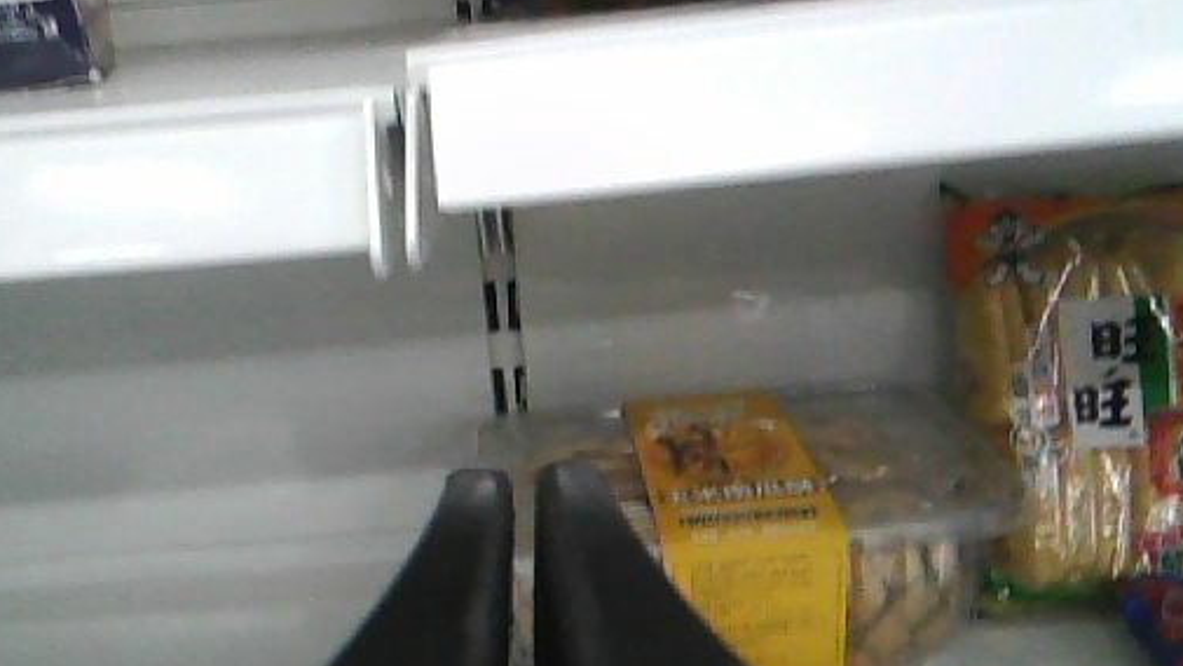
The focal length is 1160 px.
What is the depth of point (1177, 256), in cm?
53.6
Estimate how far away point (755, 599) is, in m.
0.460
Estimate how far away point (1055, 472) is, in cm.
52.6
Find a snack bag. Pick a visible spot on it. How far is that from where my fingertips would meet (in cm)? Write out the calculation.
Where the fingertips would meet: at (513, 549), depth ≈ 12.0 cm
Snack bag: at (1085, 357), depth ≈ 53.1 cm
Forward = object depth − fingertip depth = 53.1 − 12.0 = 41.1 cm
Right of the fingertips ≈ 26.1 cm
Down from the fingertips ≈ 1.5 cm
Straight-line distance = √(forward² + right² + down²) = √(41.1² + 26.1² + 1.5²) = 48.7 cm
